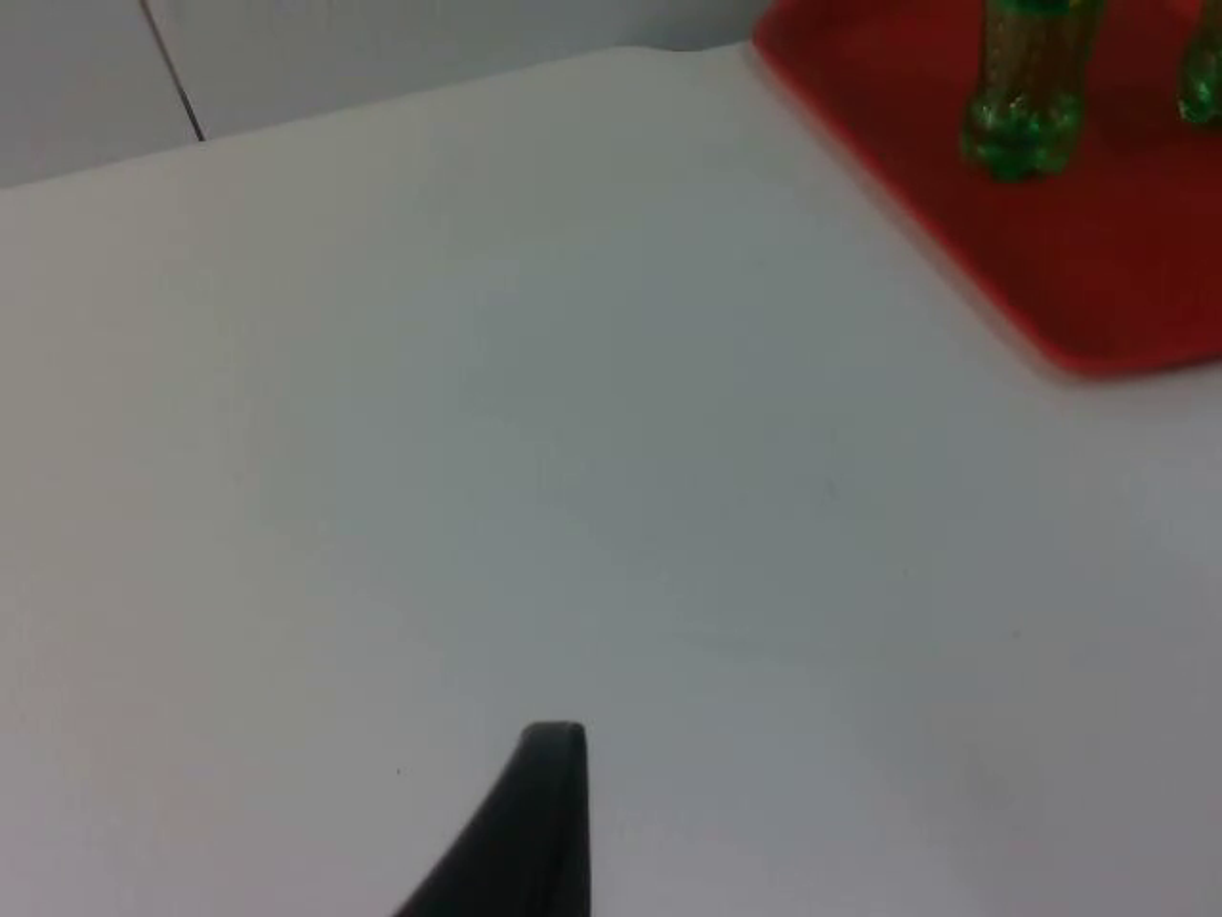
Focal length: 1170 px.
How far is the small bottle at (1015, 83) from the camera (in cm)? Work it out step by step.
Actual span: about 5.2 cm
Edge pixels: (978, 77), (1082, 95)
Span in the image = sqrt((1082 - 978)^2 + (95 - 77)^2) = 106 px
Distance = focal length * actual span / span in the image = 1170 * 5.2 / 106 = 57.4 cm
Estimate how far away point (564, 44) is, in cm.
74.0
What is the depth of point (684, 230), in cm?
63.0
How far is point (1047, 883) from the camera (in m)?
0.390
